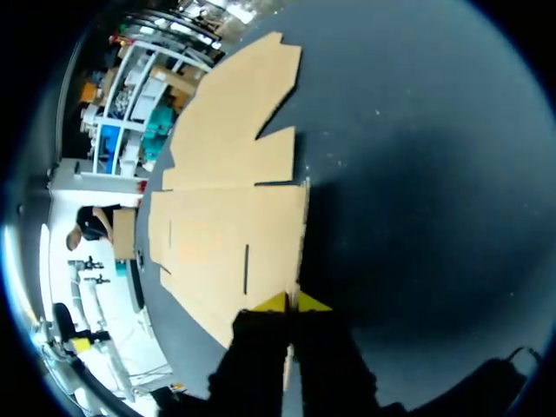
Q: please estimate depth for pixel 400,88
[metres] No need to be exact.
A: Close to 0.08 metres.
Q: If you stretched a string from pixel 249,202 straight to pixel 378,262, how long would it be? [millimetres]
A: It comes to 102 millimetres.
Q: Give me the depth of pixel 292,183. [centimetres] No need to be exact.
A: The camera is 12 centimetres from pixel 292,183.
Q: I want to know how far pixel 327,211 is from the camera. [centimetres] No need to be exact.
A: 10 centimetres from the camera.
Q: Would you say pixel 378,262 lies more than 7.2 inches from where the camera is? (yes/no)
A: no
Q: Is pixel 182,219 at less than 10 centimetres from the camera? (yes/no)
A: no
